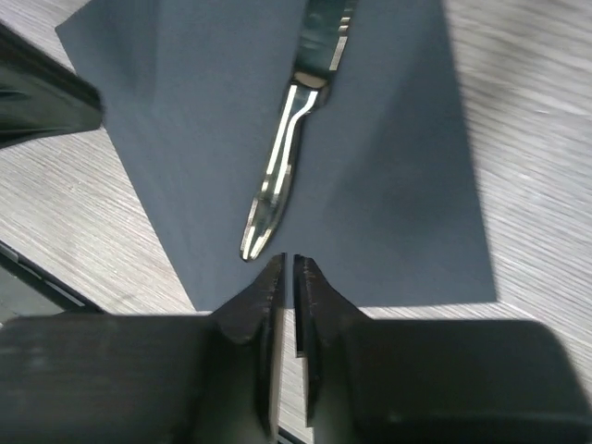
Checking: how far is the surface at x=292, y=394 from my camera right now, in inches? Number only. 11
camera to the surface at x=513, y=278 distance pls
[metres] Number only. 0.16
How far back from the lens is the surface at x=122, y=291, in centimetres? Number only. 30
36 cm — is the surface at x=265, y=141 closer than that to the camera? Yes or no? Yes.
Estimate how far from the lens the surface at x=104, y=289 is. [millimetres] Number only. 311
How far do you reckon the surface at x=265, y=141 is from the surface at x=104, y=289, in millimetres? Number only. 220
